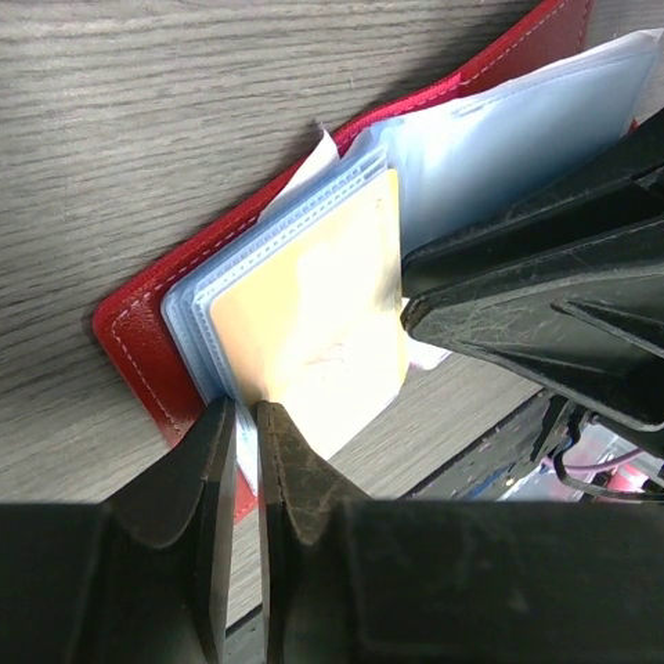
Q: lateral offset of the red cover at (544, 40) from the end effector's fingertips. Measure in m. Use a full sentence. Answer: Relative to the jaws, the side-to-side position of the red cover at (544, 40) is 0.083 m right.
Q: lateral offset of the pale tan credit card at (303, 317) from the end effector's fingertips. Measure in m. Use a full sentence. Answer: Relative to the jaws, the side-to-side position of the pale tan credit card at (303, 317) is 0.015 m right.
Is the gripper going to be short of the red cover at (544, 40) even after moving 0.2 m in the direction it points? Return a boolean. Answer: false
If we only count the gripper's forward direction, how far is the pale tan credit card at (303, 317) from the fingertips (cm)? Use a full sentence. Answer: The pale tan credit card at (303, 317) lies ahead of the gripper tips, along the gripper axis, by 1.3 cm.
